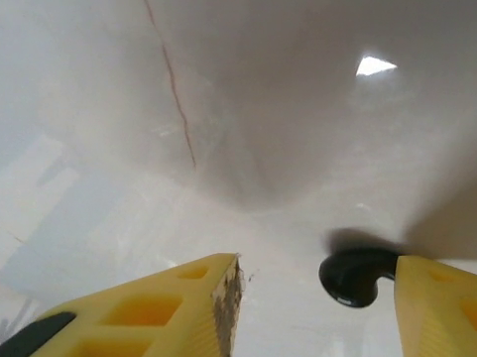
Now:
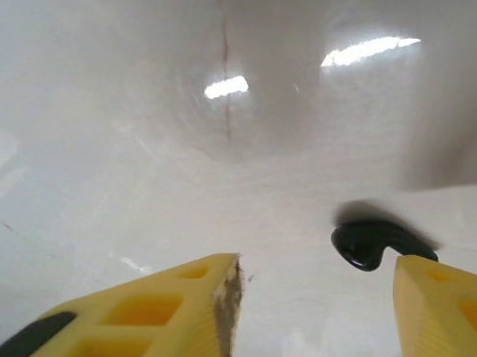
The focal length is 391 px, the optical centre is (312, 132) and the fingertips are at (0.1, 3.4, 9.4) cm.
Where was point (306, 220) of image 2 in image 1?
[298, 244]
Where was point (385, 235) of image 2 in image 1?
[377, 266]
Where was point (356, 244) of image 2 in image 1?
[345, 277]
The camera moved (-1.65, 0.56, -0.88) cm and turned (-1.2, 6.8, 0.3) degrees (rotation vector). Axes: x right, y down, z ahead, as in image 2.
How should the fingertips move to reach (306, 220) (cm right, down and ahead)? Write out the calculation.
In image 1: (298, 244)
Lens distortion: small
With the camera's turn undone = (298, 244) rotated by (1.2, -6.8, -0.3) degrees = (252, 237)
Parallax in x = 252 - 306 = -54 px
Pixels from centre = 252 - 312 = -60 px
Depth = (focal length * move right - pixels from centre * move ahead) / parallax = (391 * (-1.65) - (-60) * (-0.88)) / (-54) = (-645.15 - 52.8) / (-54) = -697.95 / (-54) = 12.9 cm
Right of the camera = (x - centre x) * depth / focal length = (306 - 312) * 12.9 / 391 = -0.2 cm
Down from the camera = (y - centre y) * depth / focal length = (220 - 132) * 12.9 / 391 = 2.9 cm
From the fingertips = (right, down, depth) - fingertips = (-0.2, 2.9, 12.9) - (0.1, 3.4, 9.4) = (-0.3, -0.5, 3.5) cm
Between the fingers? no
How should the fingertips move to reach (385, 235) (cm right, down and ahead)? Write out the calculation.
In image 1: (377, 266)
Lens distortion: small
With the camera's turn undone = (377, 266) rotated by (1.2, -6.8, -0.3) degrees = (330, 255)
Parallax in x = 330 - 385 = -55 px
Pixels from centre = 330 - 312 = 18 px
Depth = (focal length * move right - pixels from centre * move ahead) / parallax = (391 * (-1.65) - 18 * (-0.88)) / (-55) = (-645.15 - (-15.84)) / (-55) = -629.31 / (-55) = 11.4 cm
Right of the camera = (x - centre x) * depth / focal length = (385 - 312) * 11.4 / 391 = 2.1 cm
Down from the camera = (y - centre y) * depth / focal length = (235 - 132) * 11.4 / 391 = 3.0 cm
From the fingertips = (right, down, depth) - fingertips = (2.1, 3.0, 11.4) - (0.1, 3.4, 9.4) = (2.0, -0.4, 2.0) cm
Between the fingers? no
